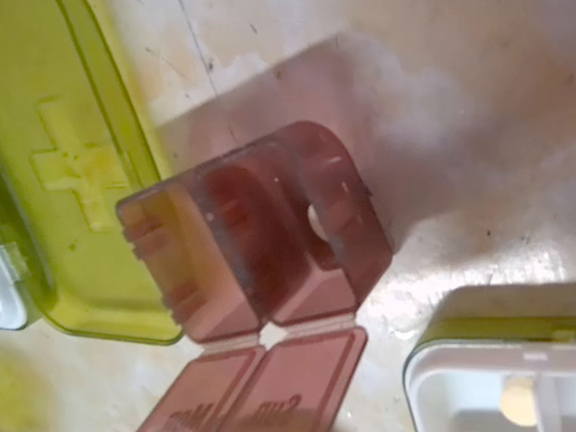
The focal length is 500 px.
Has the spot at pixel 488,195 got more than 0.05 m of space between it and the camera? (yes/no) yes
